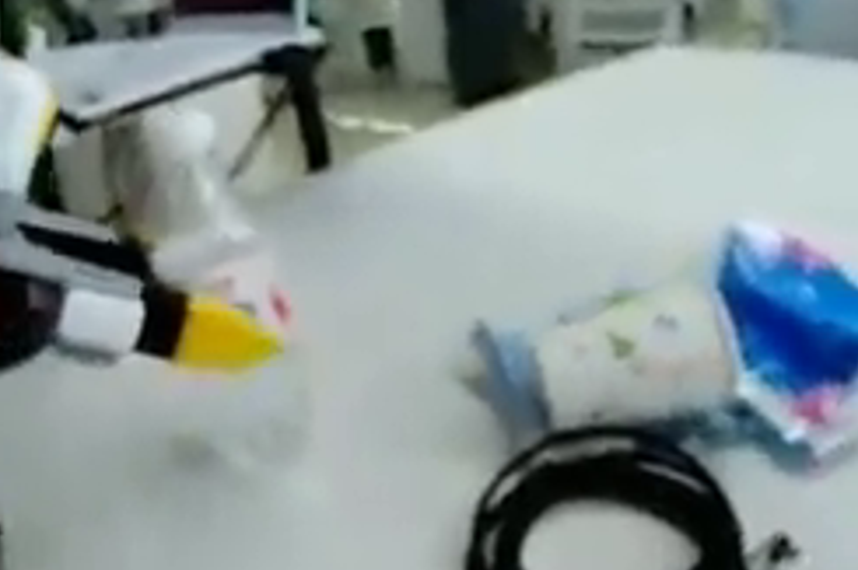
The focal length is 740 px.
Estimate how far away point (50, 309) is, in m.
0.246
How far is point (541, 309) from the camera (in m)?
0.463
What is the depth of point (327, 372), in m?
0.427
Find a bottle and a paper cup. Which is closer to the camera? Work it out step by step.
Bottle: pixel (243, 424), depth: about 38.2 cm
Paper cup: pixel (642, 358), depth: about 29.5 cm
Depths: 29.5 < 38.2
Closer: paper cup
